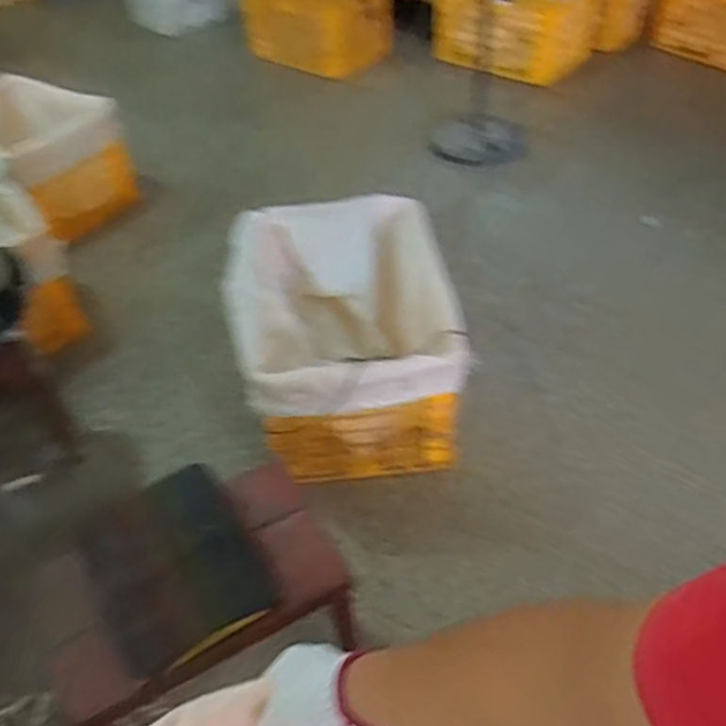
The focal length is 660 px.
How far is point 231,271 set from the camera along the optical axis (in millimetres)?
1610

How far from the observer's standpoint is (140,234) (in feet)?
7.927

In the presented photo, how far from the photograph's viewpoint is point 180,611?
1123 millimetres

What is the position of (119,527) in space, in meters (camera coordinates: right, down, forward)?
(-0.427, 0.287, 1.161)

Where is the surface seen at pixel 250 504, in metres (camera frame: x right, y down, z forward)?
(-0.202, 0.254, 1.198)

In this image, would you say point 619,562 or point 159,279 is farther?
point 159,279

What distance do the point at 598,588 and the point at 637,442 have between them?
0.403 m

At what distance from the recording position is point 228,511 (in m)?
1.164

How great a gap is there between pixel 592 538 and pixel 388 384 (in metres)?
0.660

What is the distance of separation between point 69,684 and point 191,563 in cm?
27.8

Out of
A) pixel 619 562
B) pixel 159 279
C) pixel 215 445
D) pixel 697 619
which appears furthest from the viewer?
pixel 159 279

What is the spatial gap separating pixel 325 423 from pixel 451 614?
521 millimetres

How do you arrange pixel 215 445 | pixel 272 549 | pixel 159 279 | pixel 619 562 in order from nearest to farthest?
pixel 272 549 → pixel 619 562 → pixel 215 445 → pixel 159 279

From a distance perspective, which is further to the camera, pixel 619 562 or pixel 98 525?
pixel 619 562

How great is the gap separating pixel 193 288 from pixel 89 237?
40.4cm

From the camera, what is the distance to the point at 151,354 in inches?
82.55

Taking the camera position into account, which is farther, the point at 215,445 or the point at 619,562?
the point at 215,445

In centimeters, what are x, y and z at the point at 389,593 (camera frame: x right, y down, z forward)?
(5.9, 50.7, 148.2)

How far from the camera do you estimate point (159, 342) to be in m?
2.147

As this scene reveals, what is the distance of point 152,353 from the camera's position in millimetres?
2110

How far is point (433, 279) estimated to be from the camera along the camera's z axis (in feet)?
5.556

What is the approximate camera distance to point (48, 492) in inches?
73.54

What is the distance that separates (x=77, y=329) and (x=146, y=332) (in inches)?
8.53
